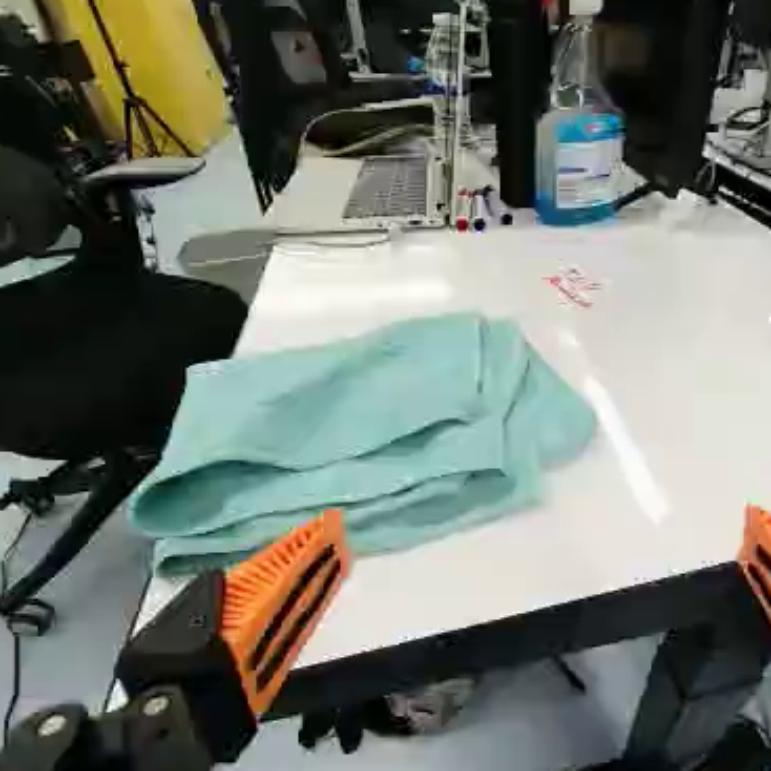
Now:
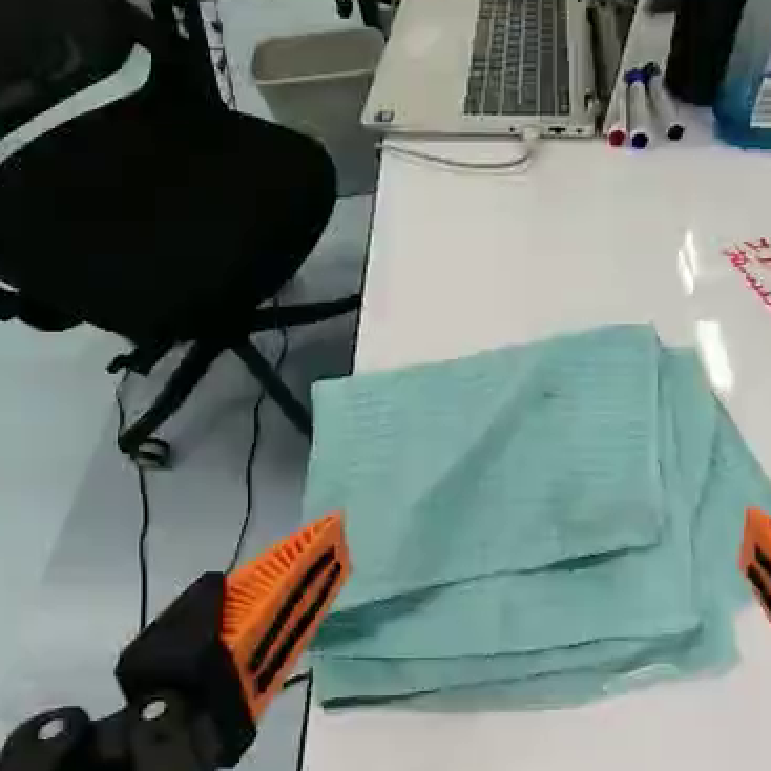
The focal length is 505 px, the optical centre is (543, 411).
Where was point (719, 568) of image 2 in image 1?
[530, 442]
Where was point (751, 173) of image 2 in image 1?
[564, 237]
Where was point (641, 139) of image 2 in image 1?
[480, 224]
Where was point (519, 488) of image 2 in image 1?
[362, 406]
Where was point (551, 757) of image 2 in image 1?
[379, 583]
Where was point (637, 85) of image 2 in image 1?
[478, 197]
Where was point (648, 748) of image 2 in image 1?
[468, 565]
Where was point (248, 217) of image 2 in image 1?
[160, 344]
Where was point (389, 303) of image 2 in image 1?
[271, 328]
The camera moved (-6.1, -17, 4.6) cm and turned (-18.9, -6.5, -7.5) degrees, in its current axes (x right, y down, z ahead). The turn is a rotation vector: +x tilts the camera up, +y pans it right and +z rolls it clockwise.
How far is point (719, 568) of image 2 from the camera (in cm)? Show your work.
In image 1: (530, 442)
Lens distortion: small
Without the rotation = (530, 442) rotated by (18.9, 6.5, 7.5) degrees = (596, 274)
Parallax in y = 274 - 568 = -294 px
Pixels from centre = 274 - 411 = -137 px
Depth = (focal length * move down - pixels from centre * move ahead) / parallax = (505 * (-17) - (-137) * 4.6) / (-294) = (-8585 - (-630.2)) / (-294) = -7954.8 / (-294) = 27.1 cm
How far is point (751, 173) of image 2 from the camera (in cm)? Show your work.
In image 1: (564, 237)
Lens distortion: small
Without the rotation = (564, 237) rotated by (18.9, 6.5, 7.5) degrees = (672, 23)
Parallax in y = 23 - 173 = -150 px
Pixels from centre = 23 - 411 = -388 px
Depth = (focal length * move down - pixels from centre * move ahead) / parallax = (505 * (-17) - (-388) * 4.6) / (-150) = (-8585 - (-1784.8)) / (-150) = -6800.2 / (-150) = 45.3 cm
